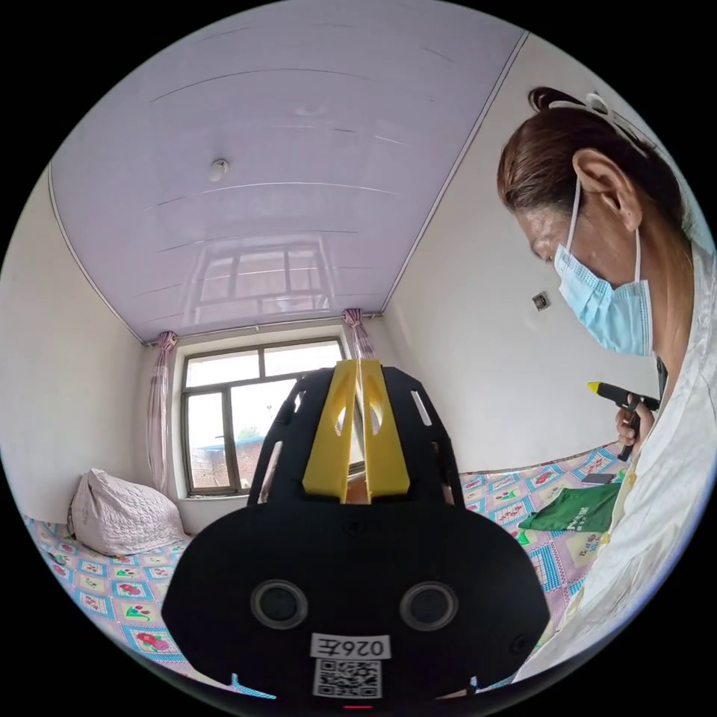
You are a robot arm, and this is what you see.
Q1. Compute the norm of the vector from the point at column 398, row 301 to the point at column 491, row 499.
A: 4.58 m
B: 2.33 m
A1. B

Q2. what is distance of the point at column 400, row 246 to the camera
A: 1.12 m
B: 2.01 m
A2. B

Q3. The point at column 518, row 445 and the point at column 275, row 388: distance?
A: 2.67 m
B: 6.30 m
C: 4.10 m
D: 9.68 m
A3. A

